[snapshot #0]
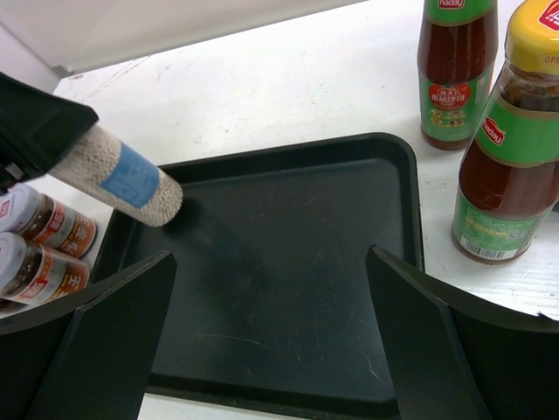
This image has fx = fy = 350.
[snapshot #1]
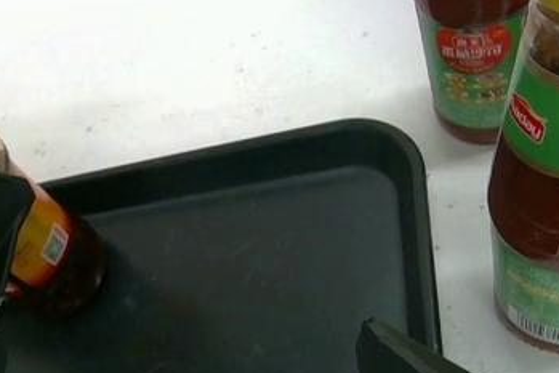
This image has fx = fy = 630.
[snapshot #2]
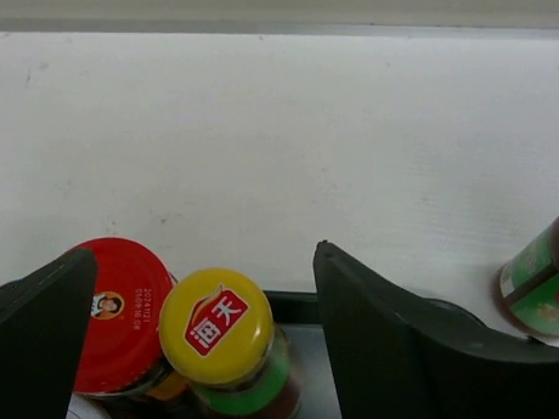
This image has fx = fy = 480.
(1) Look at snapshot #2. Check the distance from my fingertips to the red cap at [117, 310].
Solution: 6.7 cm
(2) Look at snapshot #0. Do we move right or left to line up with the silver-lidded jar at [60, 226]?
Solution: left
